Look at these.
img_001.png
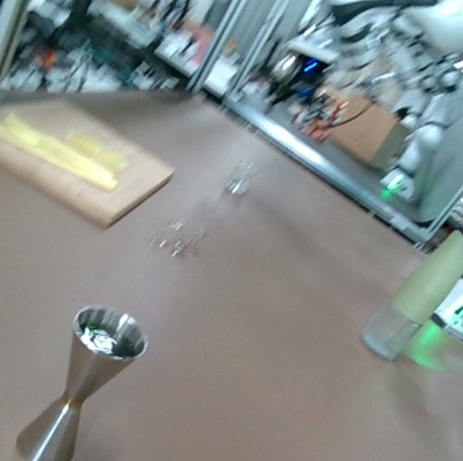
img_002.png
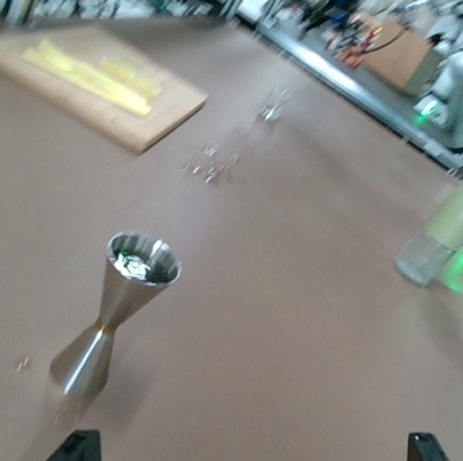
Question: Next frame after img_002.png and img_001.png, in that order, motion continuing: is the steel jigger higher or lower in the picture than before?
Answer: Lower.

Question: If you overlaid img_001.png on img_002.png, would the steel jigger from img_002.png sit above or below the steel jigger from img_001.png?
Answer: Above.

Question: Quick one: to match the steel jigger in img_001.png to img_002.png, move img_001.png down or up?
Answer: Up.

